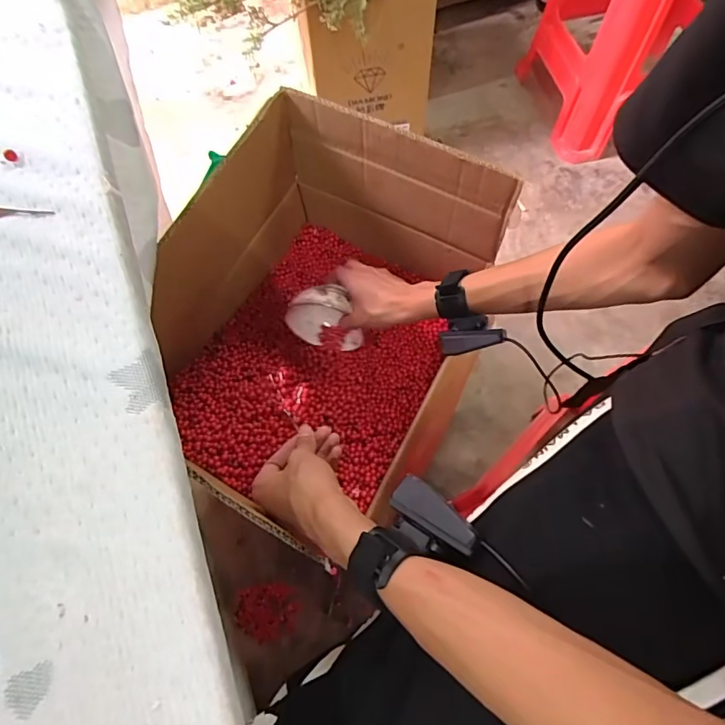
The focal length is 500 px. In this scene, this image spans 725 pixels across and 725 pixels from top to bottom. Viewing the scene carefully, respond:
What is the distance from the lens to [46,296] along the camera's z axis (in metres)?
0.307

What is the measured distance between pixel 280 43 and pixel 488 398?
117.2 centimetres

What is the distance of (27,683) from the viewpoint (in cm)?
22.5

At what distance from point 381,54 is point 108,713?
1.150 m

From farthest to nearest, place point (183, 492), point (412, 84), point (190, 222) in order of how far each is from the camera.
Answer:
point (412, 84)
point (190, 222)
point (183, 492)

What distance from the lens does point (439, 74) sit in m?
1.461

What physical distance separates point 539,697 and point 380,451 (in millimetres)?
389

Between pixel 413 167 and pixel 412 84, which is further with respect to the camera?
pixel 412 84

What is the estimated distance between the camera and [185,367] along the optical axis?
67.2 cm

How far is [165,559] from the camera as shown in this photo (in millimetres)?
240

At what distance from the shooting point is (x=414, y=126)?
4.015ft

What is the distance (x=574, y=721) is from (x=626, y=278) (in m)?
0.323

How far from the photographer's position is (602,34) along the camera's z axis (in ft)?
3.510

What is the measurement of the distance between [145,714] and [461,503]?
72.4 cm

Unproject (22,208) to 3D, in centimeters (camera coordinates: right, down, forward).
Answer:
(-22.8, -10.3, 33.6)

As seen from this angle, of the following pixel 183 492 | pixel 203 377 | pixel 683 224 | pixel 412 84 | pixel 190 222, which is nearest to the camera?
pixel 183 492

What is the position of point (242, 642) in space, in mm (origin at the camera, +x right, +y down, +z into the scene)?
(-203, 472, 845)

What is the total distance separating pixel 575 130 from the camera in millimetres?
1236

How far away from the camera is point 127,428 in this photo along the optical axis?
0.268 metres

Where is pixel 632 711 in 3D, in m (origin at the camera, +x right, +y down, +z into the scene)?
(0.123, 0.159, 0.228)

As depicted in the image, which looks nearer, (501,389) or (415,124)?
(501,389)

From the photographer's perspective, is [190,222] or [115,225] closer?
[115,225]

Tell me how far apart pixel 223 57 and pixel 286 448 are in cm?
148.2
